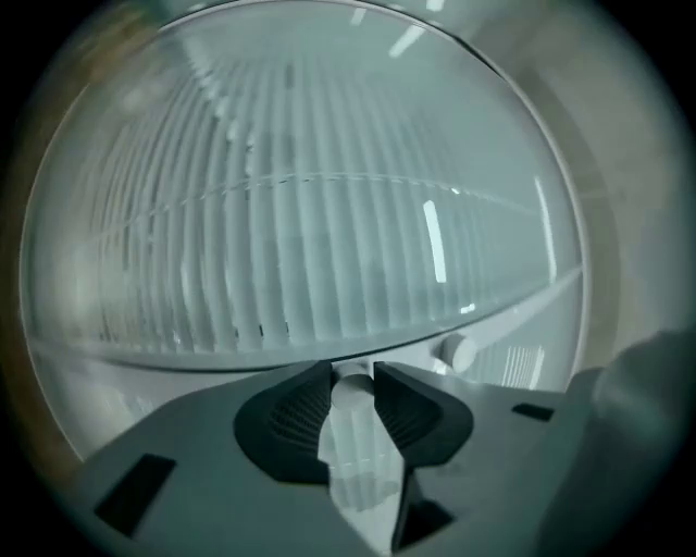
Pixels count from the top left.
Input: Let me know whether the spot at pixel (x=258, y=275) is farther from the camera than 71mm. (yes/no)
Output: yes
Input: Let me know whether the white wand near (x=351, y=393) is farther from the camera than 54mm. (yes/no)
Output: yes
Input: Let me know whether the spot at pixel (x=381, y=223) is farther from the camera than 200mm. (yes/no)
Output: no
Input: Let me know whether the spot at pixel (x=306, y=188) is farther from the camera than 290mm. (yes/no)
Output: no
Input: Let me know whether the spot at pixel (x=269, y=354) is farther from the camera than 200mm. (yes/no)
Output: no
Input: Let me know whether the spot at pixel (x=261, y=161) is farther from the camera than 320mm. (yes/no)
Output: no
